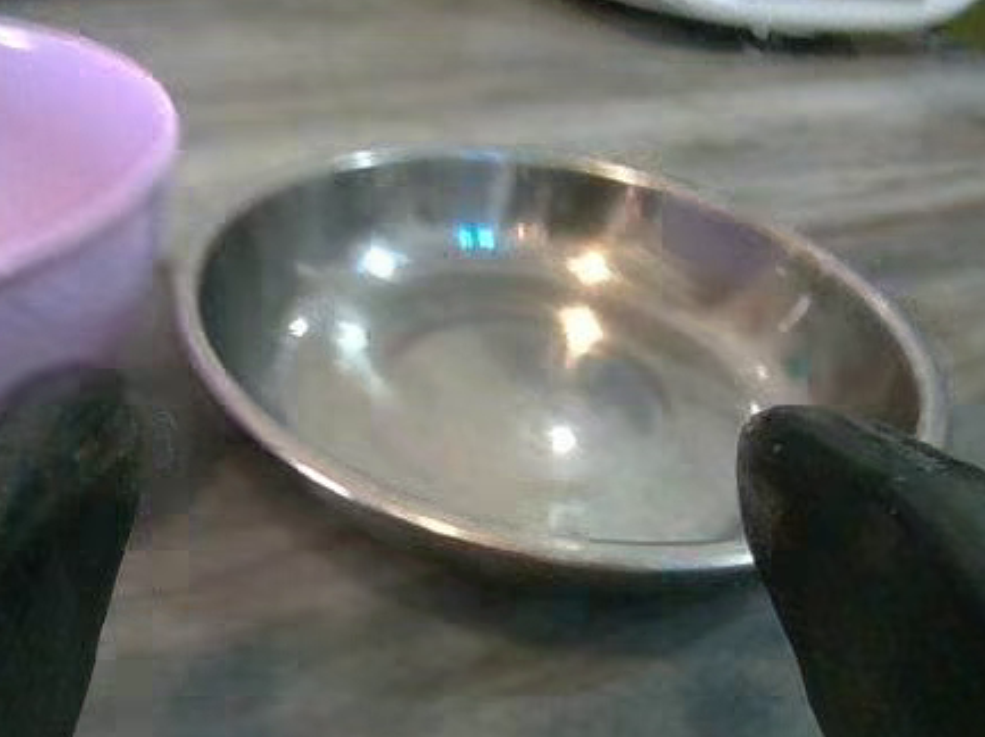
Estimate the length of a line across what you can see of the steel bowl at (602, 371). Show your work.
Actual size ~ 14.6 cm
Endpoints: (181, 318), (944, 414)
Size in pixels = sqrt((944 - 181)**2 + (414 - 318)**2) = 769 px
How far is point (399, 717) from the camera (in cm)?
14.2
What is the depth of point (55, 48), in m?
0.199
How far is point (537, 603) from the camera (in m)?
0.162
